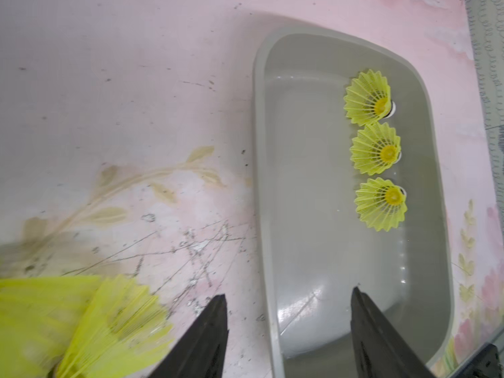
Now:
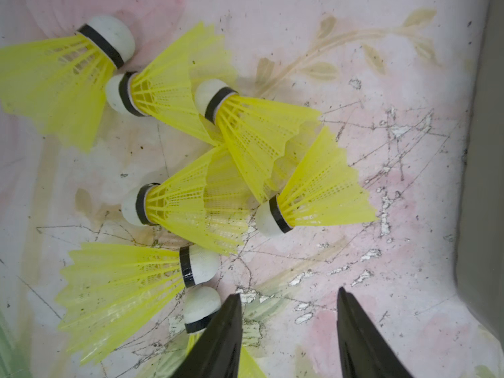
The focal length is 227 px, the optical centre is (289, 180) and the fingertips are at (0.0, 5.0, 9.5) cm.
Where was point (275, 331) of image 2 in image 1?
out of view
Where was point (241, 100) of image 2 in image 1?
out of view
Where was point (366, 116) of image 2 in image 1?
[164, 243]
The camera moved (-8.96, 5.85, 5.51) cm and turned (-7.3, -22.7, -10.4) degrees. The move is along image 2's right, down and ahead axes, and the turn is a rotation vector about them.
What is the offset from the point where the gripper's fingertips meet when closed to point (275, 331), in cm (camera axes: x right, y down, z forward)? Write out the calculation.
Match in image 1: out of view, so can't triangulate
Depth ≈ 18.4 cm
Right of the camera ≈ -1.2 cm
Down from the camera ≈ 11.6 cm
Offset = (right, down, depth) − fingertips = (-1.2, 11.6, 18.4) − (0.0, 5.0, 9.5) = (-1.2, 6.6, 8.9) cm
Would closing now pinch that exact spot? no
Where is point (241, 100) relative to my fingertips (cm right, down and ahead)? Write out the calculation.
Match in image 1: out of view, so can't triangulate
Depth ≈ 14.4 cm
Right of the camera ≈ -3.1 cm
Down from the camera ≈ -4.7 cm
Offset = (right, down, depth) − fingertips = (-3.1, -4.7, 14.4) − (0.0, 5.0, 9.5) = (-3.1, -9.7, 4.9) cm
Would closing now pinch that exact spot? no
